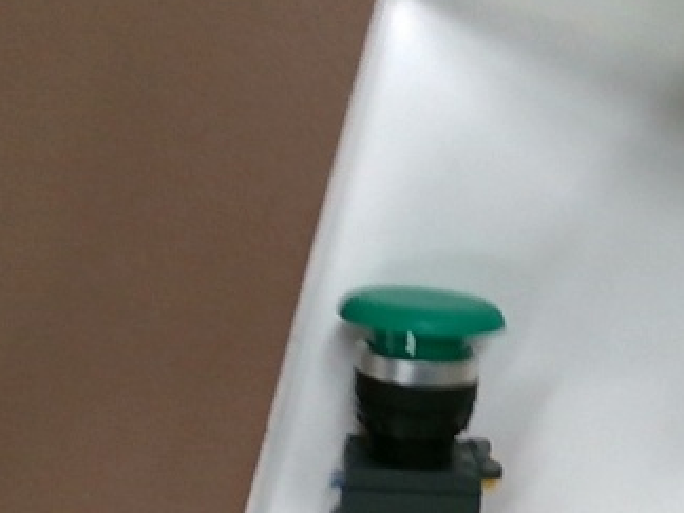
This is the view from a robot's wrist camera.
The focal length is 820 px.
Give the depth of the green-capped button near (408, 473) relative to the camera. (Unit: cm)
19.6 centimeters
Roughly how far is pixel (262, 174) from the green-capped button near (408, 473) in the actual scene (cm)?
13.3 centimeters
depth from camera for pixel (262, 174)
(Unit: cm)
29.2 centimeters
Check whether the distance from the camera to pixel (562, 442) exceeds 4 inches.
yes
